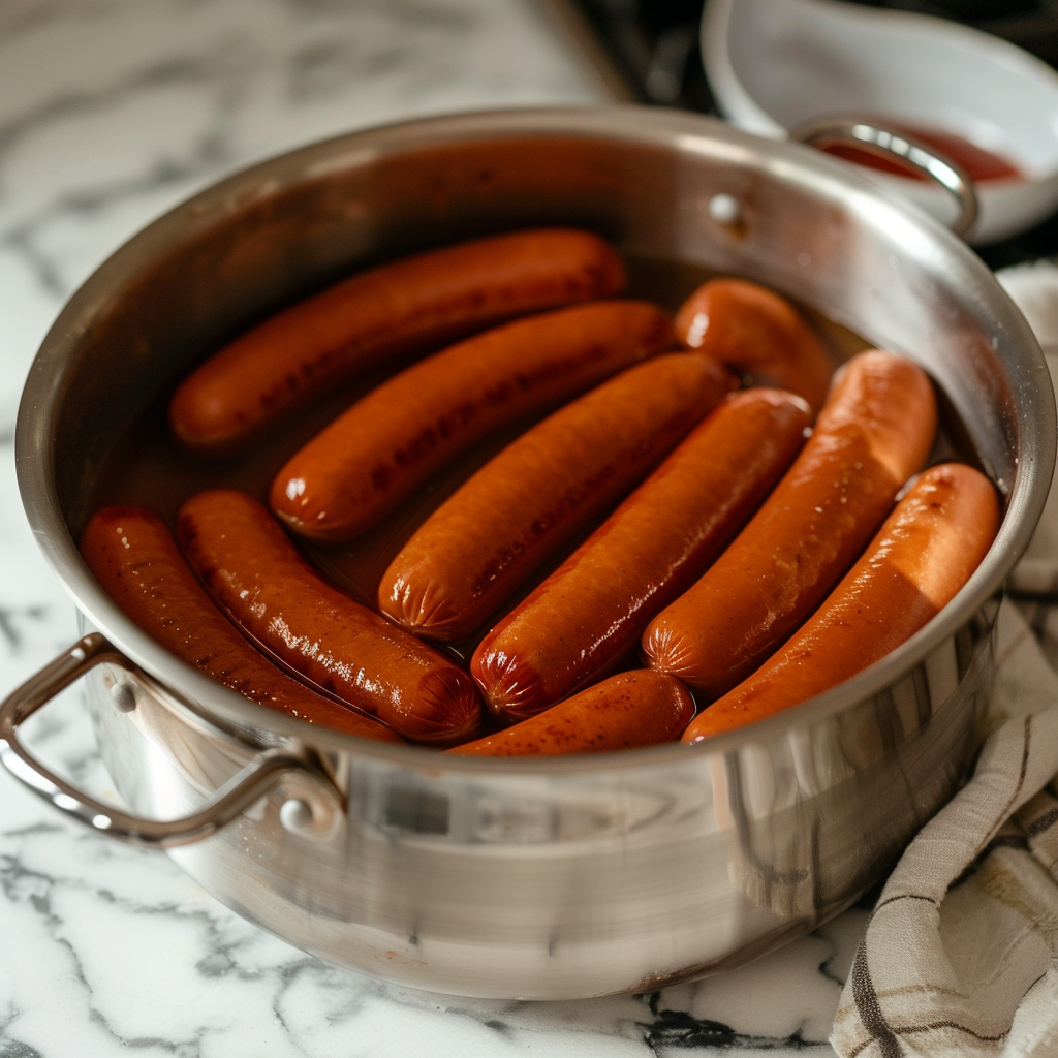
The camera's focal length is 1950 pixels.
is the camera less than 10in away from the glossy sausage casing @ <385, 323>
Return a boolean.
false
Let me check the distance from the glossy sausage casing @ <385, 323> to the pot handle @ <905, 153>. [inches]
~6.9in
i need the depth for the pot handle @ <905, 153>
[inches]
Depth: 24.2in.
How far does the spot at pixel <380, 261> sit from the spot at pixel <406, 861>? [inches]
It's about 10.5in.
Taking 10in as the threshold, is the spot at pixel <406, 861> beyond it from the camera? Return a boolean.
true
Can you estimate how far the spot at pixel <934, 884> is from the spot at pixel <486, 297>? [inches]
About 9.9in.
